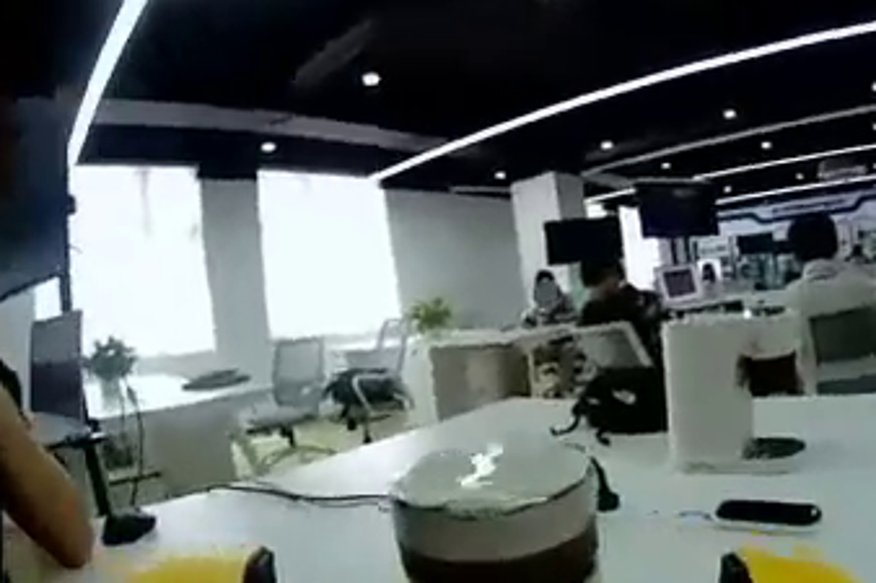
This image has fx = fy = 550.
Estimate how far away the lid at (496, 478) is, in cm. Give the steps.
True size ≈ 5.4 cm
Opposite edges: (391, 489), (587, 469)
Apparent size = √((587 - 391)² + (489 - 469)²) = 197 px
Distance = focal length · true size / apparent size = 550 · 5.4 / 197 = 15.1 cm
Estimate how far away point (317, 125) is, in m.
4.842
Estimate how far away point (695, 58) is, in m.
3.813
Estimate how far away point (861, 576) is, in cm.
35.5
